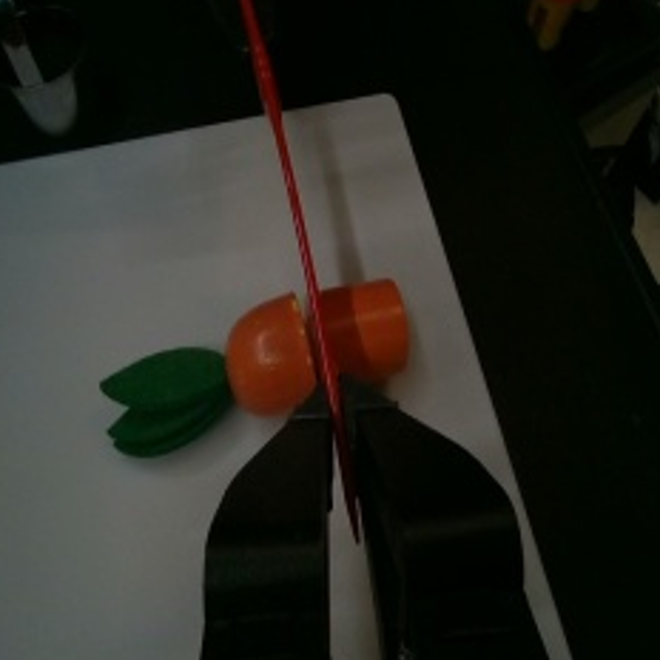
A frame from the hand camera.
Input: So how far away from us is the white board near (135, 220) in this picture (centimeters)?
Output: 25.3
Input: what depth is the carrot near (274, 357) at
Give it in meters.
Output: 0.190
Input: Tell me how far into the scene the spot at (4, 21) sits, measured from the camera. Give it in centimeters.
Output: 22.5
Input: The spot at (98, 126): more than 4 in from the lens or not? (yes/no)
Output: yes
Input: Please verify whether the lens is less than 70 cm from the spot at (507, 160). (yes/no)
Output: yes
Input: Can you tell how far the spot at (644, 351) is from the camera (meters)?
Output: 0.238
